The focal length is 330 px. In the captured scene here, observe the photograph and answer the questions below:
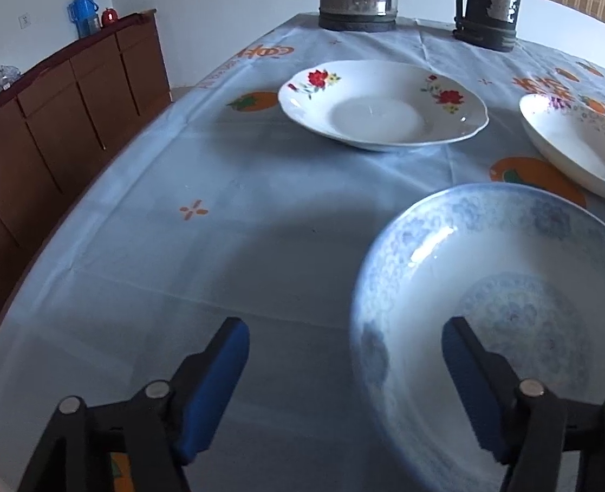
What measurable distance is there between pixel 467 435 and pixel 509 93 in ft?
1.31

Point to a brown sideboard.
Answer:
[30,148]

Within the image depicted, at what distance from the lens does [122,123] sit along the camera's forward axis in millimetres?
1858

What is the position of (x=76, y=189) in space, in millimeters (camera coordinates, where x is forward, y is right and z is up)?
(1613, -1352, 313)

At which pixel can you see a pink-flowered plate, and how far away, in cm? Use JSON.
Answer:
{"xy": [593, 148], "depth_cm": 24.1}

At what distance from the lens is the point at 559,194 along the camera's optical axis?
19.9 centimetres

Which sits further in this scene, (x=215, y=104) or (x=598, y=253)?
(x=215, y=104)

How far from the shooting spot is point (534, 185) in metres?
0.21

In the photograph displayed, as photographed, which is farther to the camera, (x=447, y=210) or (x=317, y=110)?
(x=317, y=110)

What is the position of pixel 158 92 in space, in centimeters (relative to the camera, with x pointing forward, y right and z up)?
(212.6, -110.6, 111.6)

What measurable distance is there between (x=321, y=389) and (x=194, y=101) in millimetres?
328

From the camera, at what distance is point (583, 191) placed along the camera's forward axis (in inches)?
7.84

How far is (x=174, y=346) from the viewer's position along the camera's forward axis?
0.15m

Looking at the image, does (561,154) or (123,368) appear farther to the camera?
(561,154)

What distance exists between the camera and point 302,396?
132 millimetres

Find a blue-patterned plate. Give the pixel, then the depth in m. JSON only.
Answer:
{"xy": [512, 327], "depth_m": 0.136}

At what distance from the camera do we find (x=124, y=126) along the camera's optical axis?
6.205 ft

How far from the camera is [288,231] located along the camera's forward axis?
195 millimetres

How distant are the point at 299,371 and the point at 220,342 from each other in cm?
5.5

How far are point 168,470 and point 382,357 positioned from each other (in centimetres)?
9.2

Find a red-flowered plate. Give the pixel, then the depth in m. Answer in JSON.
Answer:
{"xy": [382, 105], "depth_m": 0.287}
